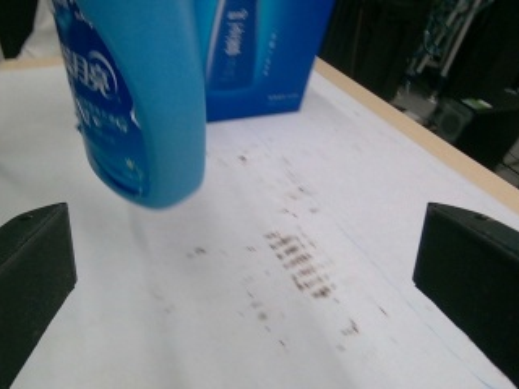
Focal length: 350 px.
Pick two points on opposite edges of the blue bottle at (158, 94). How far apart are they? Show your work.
Physical size ≈ 5.4 cm
Edge pixels: (76, 109), (204, 87)
Apparent size = sqrt((204 - 76)^2 + (109 - 87)^2) = 130 px
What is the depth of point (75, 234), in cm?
30.1
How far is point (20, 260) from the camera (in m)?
0.068
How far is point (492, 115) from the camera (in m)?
1.529
